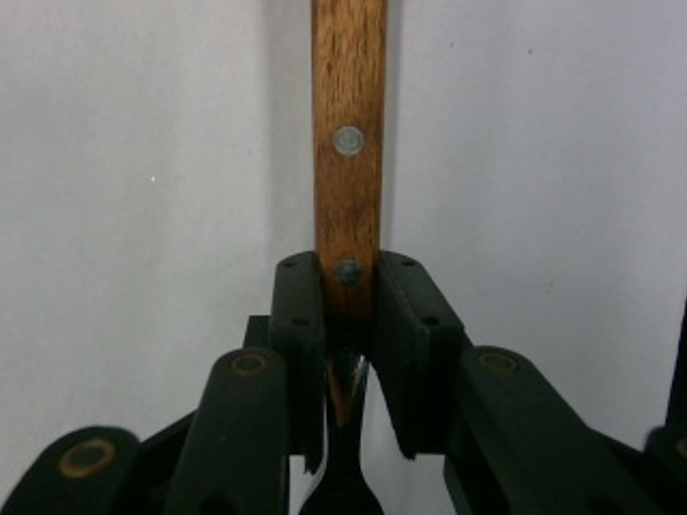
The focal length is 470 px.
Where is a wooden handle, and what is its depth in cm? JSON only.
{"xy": [359, 28], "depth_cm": 7.5}
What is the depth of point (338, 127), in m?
0.078
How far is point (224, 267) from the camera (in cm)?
11.8
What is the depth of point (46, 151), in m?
0.118
